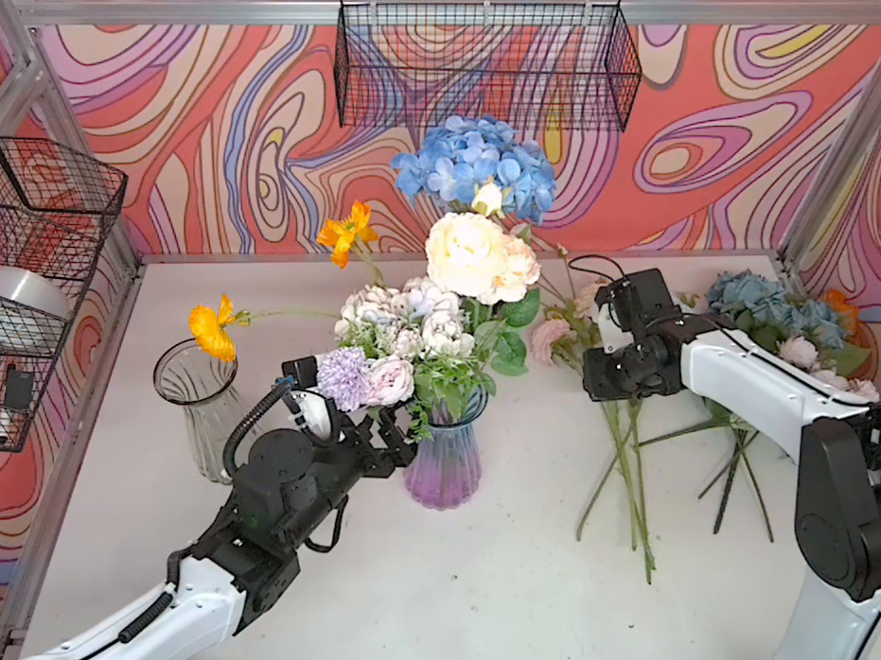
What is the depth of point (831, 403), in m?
0.550
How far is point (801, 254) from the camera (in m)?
1.267
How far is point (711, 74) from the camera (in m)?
1.040
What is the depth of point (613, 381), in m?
0.867
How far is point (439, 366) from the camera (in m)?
0.694
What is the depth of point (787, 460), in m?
0.970
